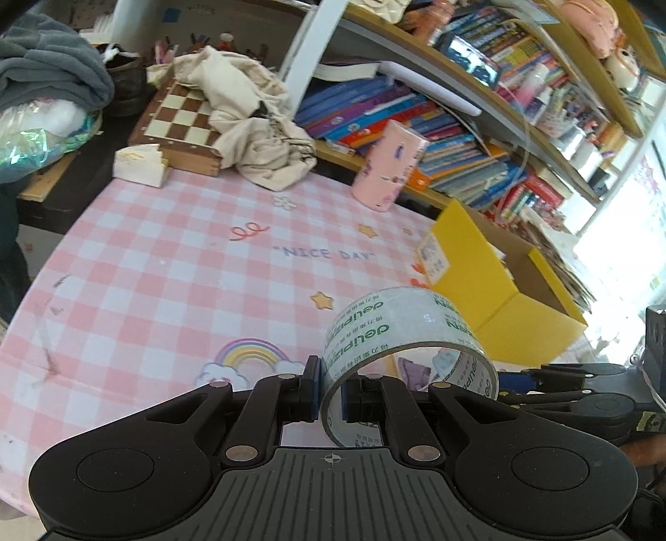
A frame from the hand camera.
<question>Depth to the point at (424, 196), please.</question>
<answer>26.3 inches</answer>
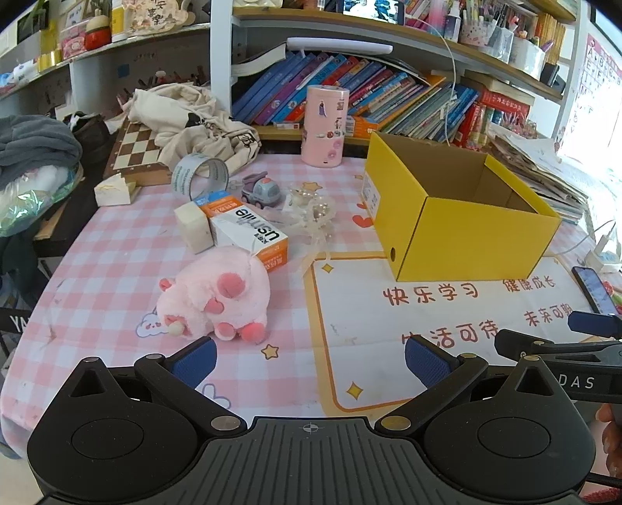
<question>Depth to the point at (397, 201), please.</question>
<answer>13.5 inches</answer>
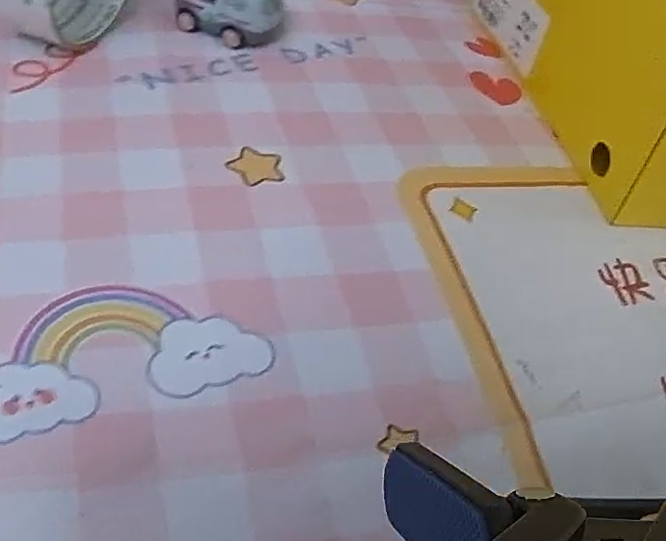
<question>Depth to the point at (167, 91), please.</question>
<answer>13.6 inches</answer>
